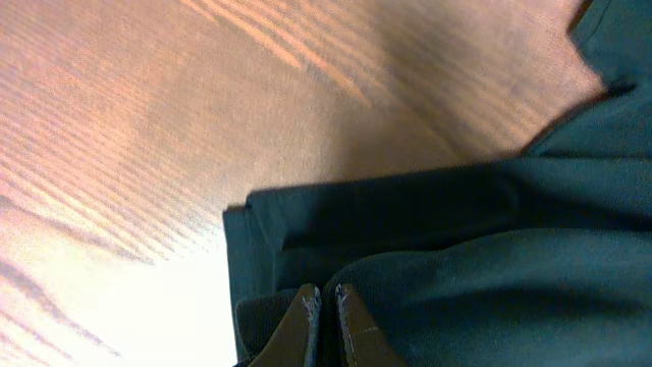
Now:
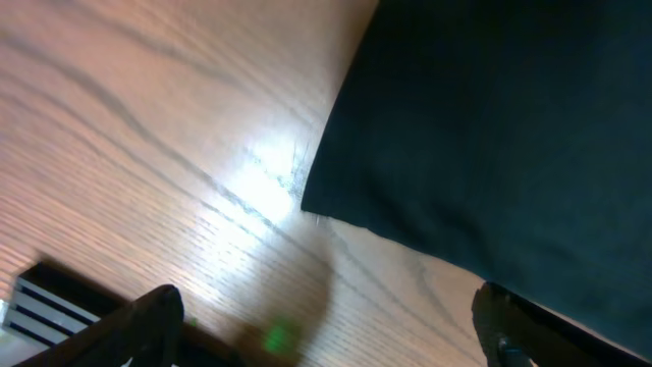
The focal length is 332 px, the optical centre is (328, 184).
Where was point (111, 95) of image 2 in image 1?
[32, 281]
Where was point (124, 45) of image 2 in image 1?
[55, 237]
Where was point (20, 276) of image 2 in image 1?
out of view
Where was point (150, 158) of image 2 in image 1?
[60, 339]
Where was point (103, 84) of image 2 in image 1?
[26, 271]
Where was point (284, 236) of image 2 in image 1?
out of view
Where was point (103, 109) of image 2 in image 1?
[20, 295]
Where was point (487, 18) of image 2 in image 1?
[350, 206]
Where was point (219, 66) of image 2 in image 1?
[139, 251]
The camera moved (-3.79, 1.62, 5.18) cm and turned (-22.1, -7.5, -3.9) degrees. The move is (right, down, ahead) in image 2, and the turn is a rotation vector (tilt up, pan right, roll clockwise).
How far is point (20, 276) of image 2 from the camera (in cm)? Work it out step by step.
In image 1: out of view, so can't triangulate
Depth by eye ≈ 25.3 cm
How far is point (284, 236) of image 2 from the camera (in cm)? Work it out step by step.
In image 1: out of view, so can't triangulate
Depth by eye ≈ 23.6 cm
